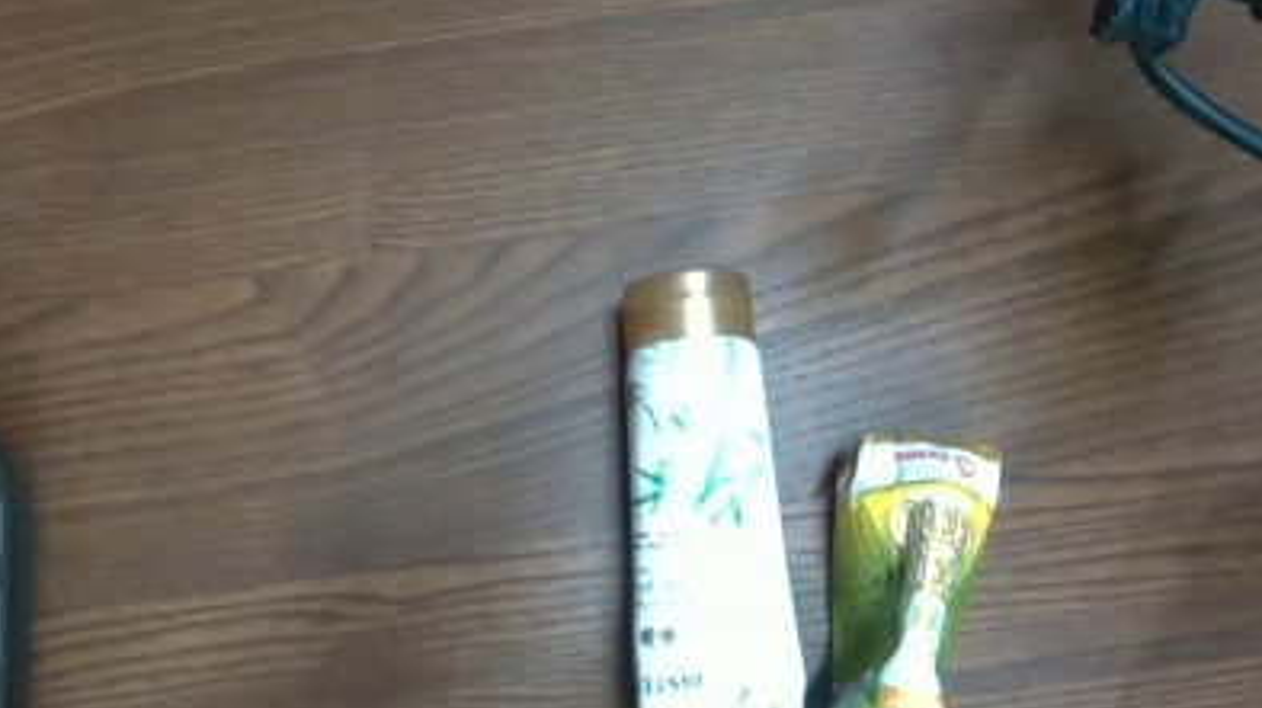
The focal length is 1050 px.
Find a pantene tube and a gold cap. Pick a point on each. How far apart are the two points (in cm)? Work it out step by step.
Pantene tube: at (712, 603), depth ≈ 36.0 cm
Gold cap: at (683, 305), depth ≈ 37.6 cm
Offset across the image ≈ 10.5 cm
Depth offset = 37.6 - 36.0 = 1.6 cm
Total distance = √(offset across the image² + depth offset²) = √(10.5² + 1.6²) = 10.6 cm
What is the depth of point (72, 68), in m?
0.428
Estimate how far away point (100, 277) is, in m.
0.417
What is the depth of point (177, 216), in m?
0.421
